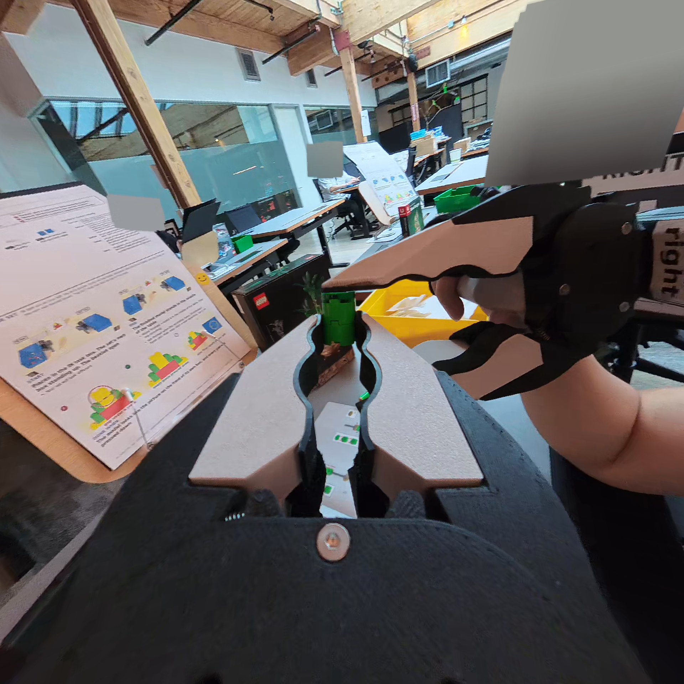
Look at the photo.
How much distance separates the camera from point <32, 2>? About 241.1 centimetres.
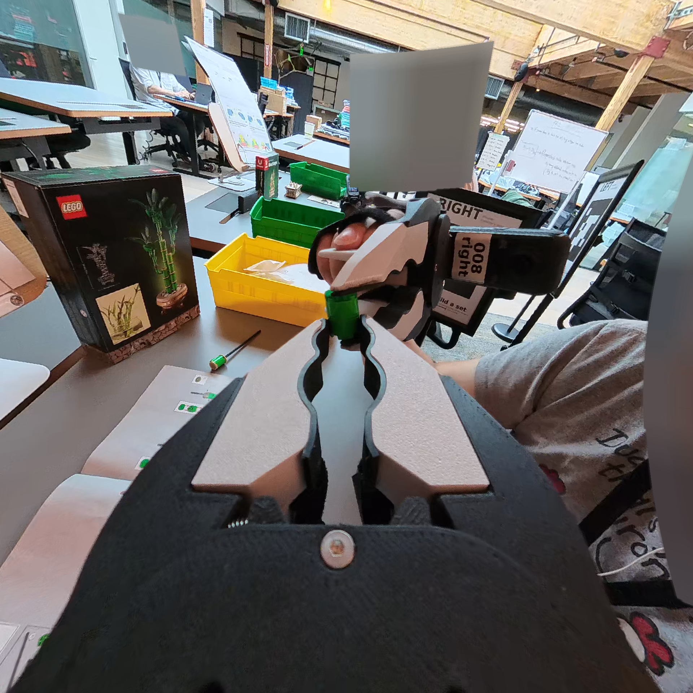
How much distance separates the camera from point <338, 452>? About 43.9 centimetres.
